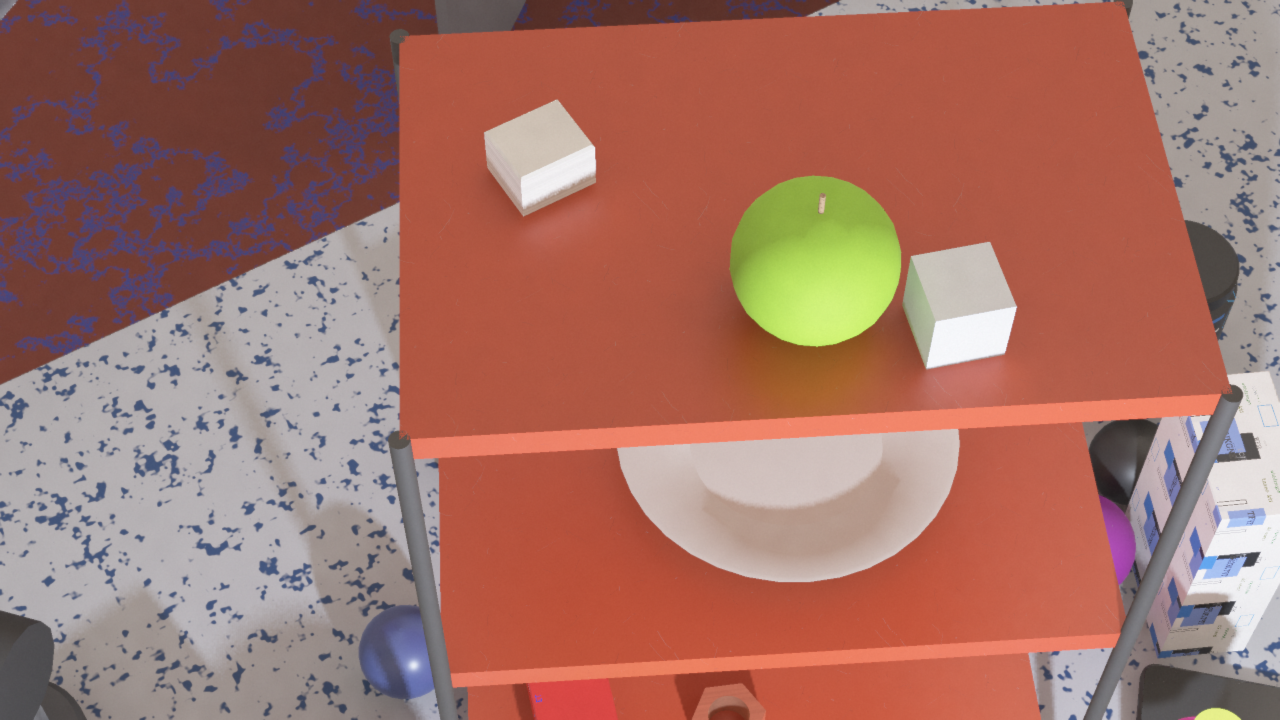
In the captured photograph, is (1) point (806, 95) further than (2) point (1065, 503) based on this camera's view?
No

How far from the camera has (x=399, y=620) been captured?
122.1 cm

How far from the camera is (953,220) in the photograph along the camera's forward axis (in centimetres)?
89.7

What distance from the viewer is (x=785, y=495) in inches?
41.85

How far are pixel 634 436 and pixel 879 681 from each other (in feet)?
1.50

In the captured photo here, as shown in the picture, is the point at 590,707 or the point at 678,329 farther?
the point at 590,707

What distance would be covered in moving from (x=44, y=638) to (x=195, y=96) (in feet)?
4.89

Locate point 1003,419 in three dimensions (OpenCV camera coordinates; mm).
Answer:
(151, 25, 850)

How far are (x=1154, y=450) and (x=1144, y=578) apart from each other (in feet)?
0.91

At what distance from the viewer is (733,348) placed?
2.815 ft

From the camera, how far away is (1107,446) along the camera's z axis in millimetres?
1300

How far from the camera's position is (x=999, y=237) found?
0.89 meters

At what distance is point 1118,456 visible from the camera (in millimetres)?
1293

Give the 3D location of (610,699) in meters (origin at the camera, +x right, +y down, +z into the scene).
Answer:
(-0.017, 0.200, 1.209)

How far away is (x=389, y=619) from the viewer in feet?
4.01

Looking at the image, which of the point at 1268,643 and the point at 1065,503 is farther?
the point at 1268,643

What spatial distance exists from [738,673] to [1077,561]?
0.27 metres

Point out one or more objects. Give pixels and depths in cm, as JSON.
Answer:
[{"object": "ball", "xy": [396, 653], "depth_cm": 121.2}, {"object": "block", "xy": [540, 157], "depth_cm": 88.3}]
